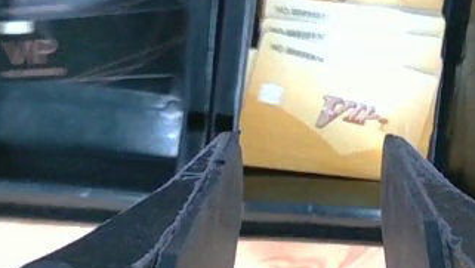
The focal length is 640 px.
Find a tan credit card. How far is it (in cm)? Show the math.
Pixel: (324, 108)
Edges: (320, 174), (348, 61)
Span in pixels = √((348 - 320)² + (174 - 61)²) = 116 px
True span ≈ 5.4 cm
Distance = focal length · true span / span in pixels = 640 · 5.4 / 116 = 29.8 cm
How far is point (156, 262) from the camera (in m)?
0.08
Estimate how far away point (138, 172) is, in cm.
28.7
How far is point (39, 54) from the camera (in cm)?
28.5
